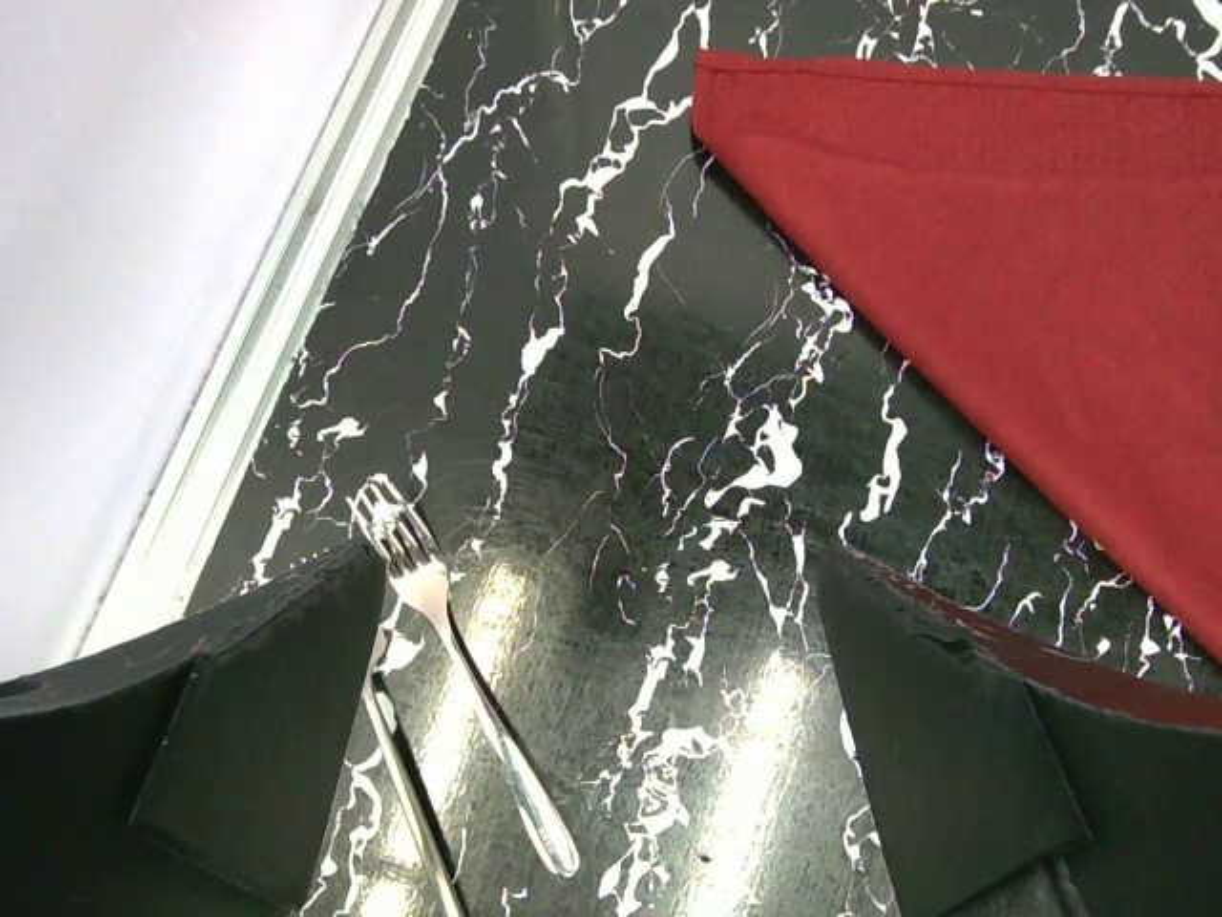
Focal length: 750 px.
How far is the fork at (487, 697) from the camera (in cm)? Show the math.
True size ≈ 19.8 cm
Opposite edges: (369, 481), (578, 863)
Size in the image = sqrt((578 - 369)^2 + (863 - 481)^2) = 435 px
Distance = focal length * true size / size in the image = 750 * 19.8 / 435 = 34.1 cm
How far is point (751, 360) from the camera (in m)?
0.362
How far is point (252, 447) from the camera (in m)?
0.358
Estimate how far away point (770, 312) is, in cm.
36.6
